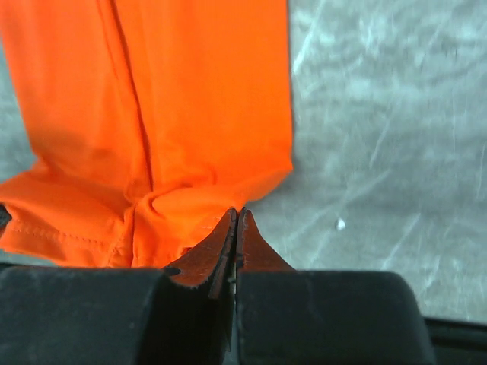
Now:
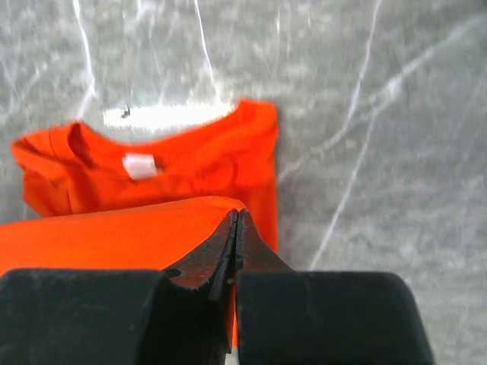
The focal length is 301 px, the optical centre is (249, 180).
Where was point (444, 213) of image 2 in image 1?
out of view
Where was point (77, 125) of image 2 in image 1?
out of view
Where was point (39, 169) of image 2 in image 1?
out of view
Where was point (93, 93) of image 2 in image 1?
out of view
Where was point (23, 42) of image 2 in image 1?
out of view
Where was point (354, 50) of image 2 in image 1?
out of view
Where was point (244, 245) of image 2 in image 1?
on the gripper
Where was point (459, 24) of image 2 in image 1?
out of view
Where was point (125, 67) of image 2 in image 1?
out of view
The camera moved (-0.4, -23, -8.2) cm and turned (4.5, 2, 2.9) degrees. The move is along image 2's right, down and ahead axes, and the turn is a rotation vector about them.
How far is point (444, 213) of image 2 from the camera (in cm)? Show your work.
Match in image 1: out of view, so can't triangulate
Depth by eye ≈ 25.4 cm
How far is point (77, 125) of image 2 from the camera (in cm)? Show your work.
Match in image 1: out of view, so can't triangulate
Depth by eye ≈ 28.1 cm
